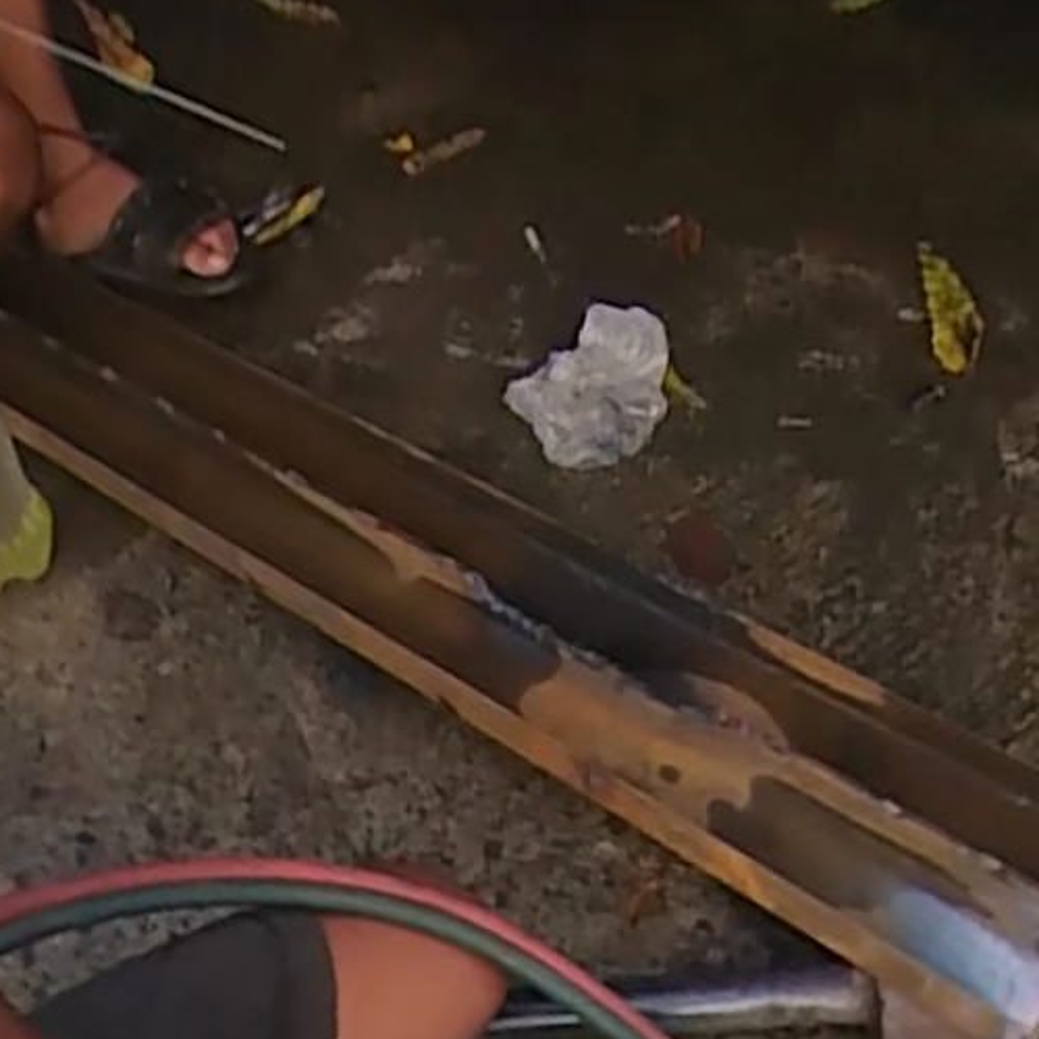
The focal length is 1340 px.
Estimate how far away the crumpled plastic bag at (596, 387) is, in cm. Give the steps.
Opposite edges: (593, 302), (592, 470)
Actual size ≈ 13.6 cm
Size in the image = √((593 - 592)² + (470 - 302)²) = 168 px
Depth = focal length · actual size / size in the image = 1340 · 13.6 / 168 = 108.5 cm
